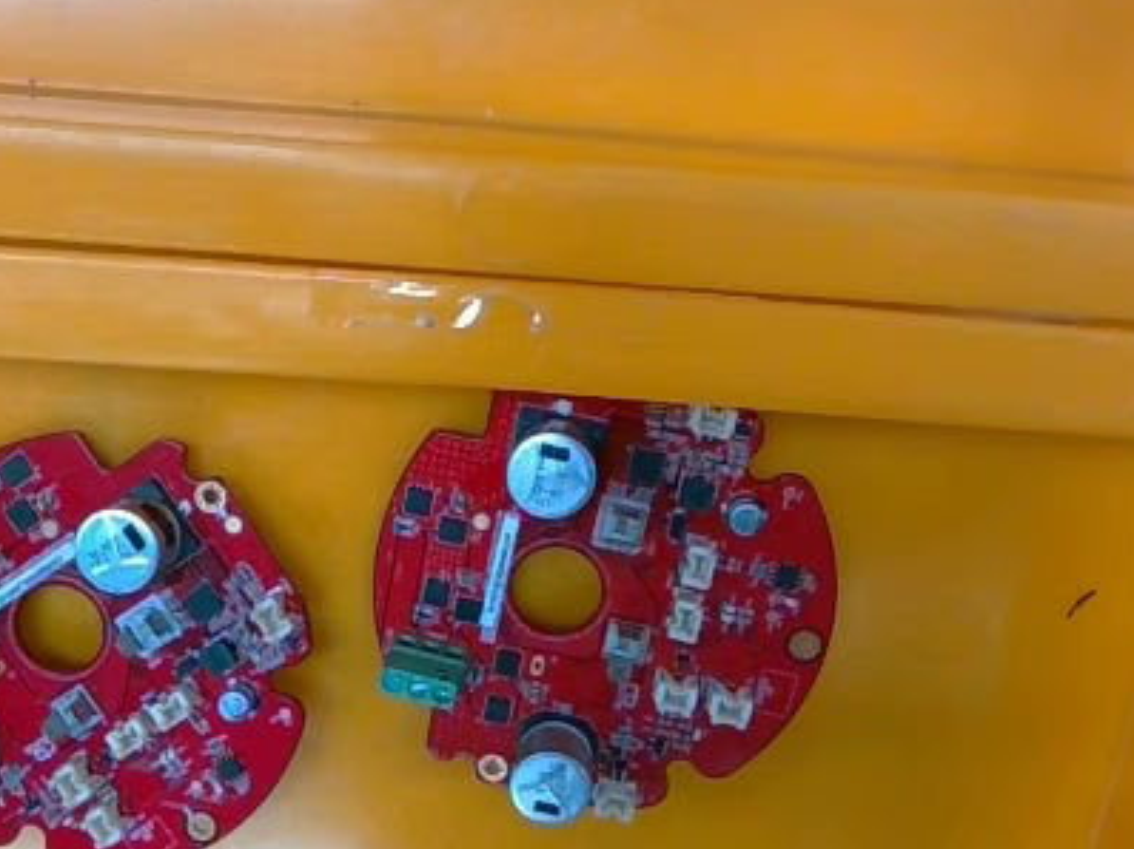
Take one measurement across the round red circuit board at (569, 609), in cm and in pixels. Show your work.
Actual span ~ 9.1 cm
Opposite edges: (373, 594), (830, 631)
Span in the image = sqrt((830 - 373)**2 + (631 - 594)**2) = 458 px
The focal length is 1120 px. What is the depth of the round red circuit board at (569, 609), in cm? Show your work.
Depth = focal length * actual span / span in the image = 1120 * 9.1 / 458 = 22.3 cm
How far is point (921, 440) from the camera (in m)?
0.222
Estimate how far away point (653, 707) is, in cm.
22.6
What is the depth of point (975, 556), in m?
0.230
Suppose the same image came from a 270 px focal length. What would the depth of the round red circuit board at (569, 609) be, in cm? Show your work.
Depth = focal length * actual span / span in the image = 270 * 9.1 / 458 = 5.4 cm
